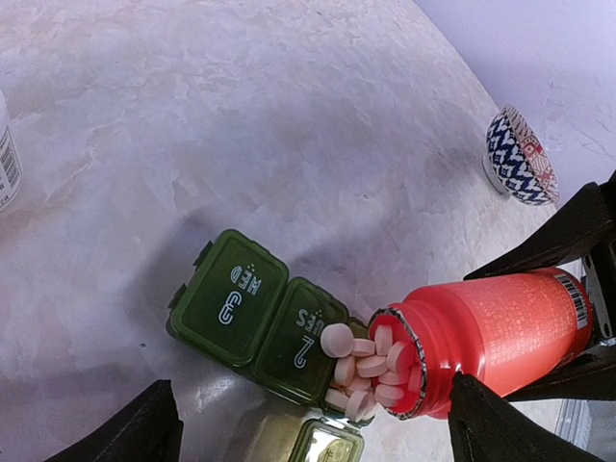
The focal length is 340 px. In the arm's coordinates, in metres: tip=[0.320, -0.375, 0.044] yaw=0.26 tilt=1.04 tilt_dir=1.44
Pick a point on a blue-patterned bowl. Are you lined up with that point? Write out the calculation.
Blue-patterned bowl: pixel (516, 163)
Where the gripper would land if it went straight down: (292, 399)
Error right in the picture ≈ 0.219 m
Error up in the picture ≈ 0.176 m
Picture right, in the arm's axes = (cos(yaw), sin(yaw)) = (cos(0.26), sin(0.26)) = (0.966, 0.257)
Picture up, in the arm's axes = (-sin(yaw), cos(yaw)) = (-0.257, 0.966)
Move = error right × picture right + error up × picture up = 0.219 × (0.966, 0.257) + 0.176 × (-0.257, 0.966) = (0.166, 0.226) m
Target = tip + move = (0.320, -0.375) + (0.166, 0.226) = (0.486, -0.149) m
Length of the move = √(0.166² + 0.226²) = 0.280 m
Lined up (within 0.02 m)? 0.280 ≥ 0.02, so no
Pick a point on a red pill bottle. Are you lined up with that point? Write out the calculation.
Red pill bottle: pixel (505, 329)
Where the gripper would land if it went straight down: (292, 399)
Error right in the picture ≈ 0.054 m
Error up in the picture ≈ 0.016 m
Picture right, in the arm's axes = (cos(yaw), sin(yaw)) = (cos(0.26), sin(0.26)) = (0.966, 0.257)
Picture up, in the arm's axes = (-sin(yaw), cos(yaw)) = (-0.257, 0.966)
Move = error right × picture right + error up × picture up = 0.054 × (0.966, 0.257) + 0.016 × (-0.257, 0.966) = (0.048, 0.029) m
Target = tip + move = (0.320, -0.375) + (0.048, 0.029) = (0.368, -0.346) m
Length of the move = √(0.048² + 0.029²) = 0.056 m
Lined up (within 0.02 m)? 0.056 ≥ 0.02, so no
